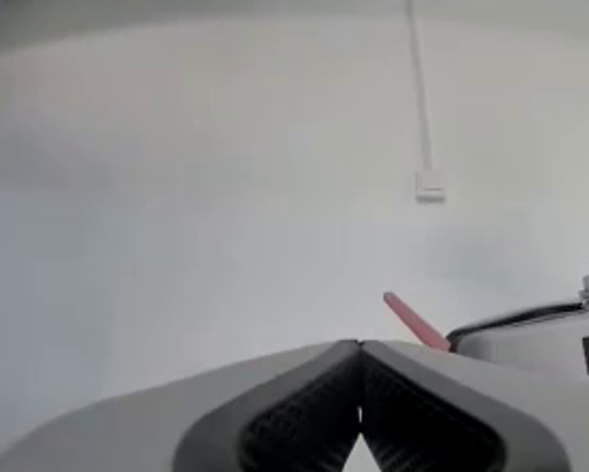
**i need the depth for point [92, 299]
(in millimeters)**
Maybe 1075 mm.

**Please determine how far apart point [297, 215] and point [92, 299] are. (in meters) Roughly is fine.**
Best guess: 0.76 m.

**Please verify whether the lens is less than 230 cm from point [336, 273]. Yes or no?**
Yes.

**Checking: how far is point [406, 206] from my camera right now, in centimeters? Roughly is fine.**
97 cm or so.

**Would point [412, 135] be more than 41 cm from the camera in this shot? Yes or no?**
Yes.

